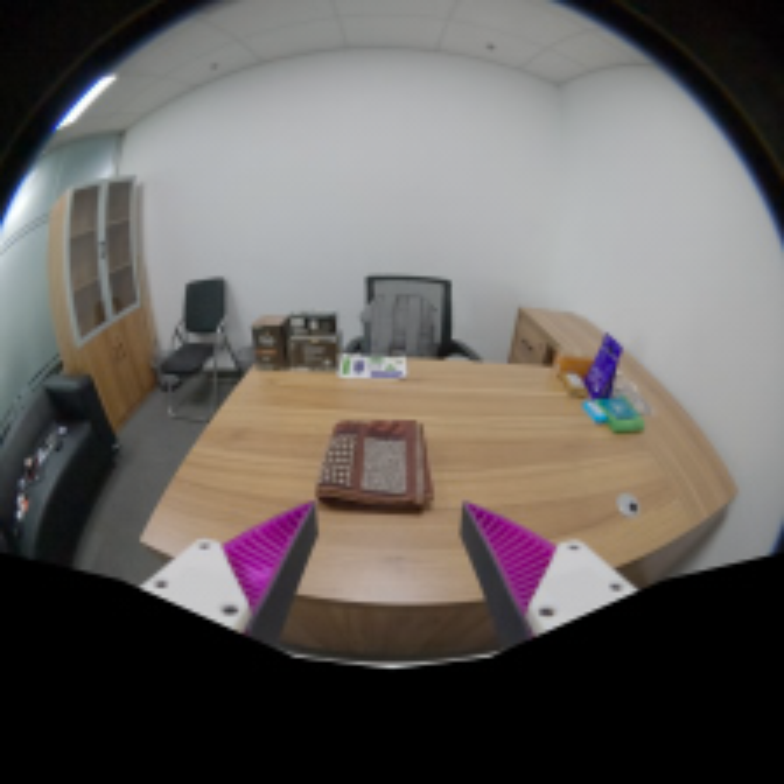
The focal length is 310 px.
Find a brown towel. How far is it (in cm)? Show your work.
Position in the image: (369, 463)
Edge pixels: (323, 463), (425, 463)
Size in pixels = 425 − 323 = 102 px
Physical size ≈ 17.5 cm
Distance from the camera = focal length × physical size ÷ size in pixels = 310 × 17.5 ÷ 102 = 53.2 cm
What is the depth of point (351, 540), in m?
0.425
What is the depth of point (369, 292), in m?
1.393
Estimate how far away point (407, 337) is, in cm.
128.6
